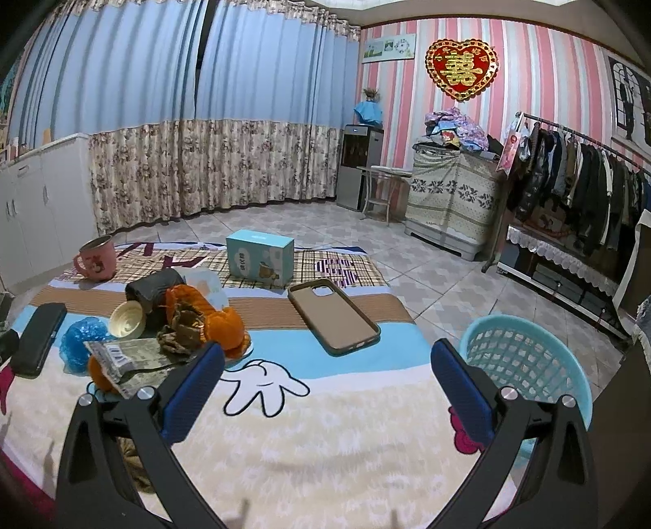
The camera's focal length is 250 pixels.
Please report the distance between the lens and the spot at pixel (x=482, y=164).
~1.55m.
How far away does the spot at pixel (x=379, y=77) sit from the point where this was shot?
~2.39m.
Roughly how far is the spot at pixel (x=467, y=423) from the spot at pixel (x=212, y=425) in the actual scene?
~0.20m.
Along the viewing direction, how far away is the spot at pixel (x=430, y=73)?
~1.92m.
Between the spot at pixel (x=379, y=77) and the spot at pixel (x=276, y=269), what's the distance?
~3.16m.
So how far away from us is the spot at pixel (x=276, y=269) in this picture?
~0.39m.
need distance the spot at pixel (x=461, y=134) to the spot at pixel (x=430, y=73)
~1.07m.
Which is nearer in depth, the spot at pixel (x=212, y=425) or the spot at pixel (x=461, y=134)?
The spot at pixel (x=212, y=425).
